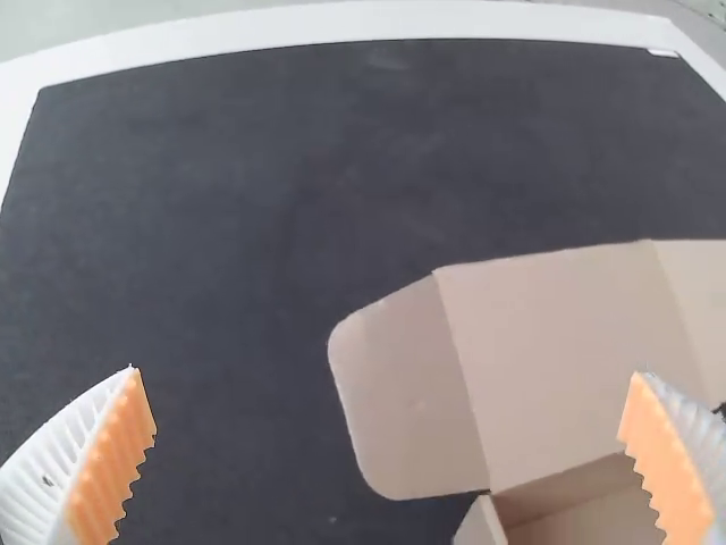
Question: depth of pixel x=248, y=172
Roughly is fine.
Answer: around 589 mm

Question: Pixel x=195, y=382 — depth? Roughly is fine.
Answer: around 432 mm

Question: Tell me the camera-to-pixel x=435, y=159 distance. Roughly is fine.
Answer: around 625 mm

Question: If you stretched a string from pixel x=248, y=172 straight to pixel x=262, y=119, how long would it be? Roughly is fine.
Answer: around 90 mm

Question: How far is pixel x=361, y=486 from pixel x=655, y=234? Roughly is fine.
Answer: around 392 mm

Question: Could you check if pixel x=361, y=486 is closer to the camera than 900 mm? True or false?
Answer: true

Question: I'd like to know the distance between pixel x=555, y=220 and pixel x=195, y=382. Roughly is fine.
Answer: around 359 mm

